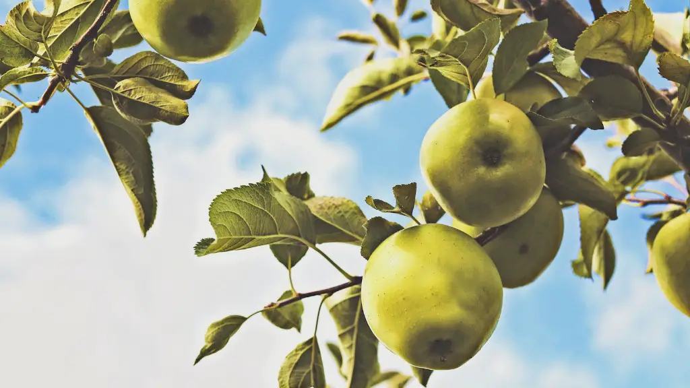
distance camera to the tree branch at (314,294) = 21.3 in
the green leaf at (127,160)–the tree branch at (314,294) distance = 5.0 in
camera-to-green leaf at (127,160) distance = 21.3 in
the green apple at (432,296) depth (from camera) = 18.3 in
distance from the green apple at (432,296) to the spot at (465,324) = 0.8 in
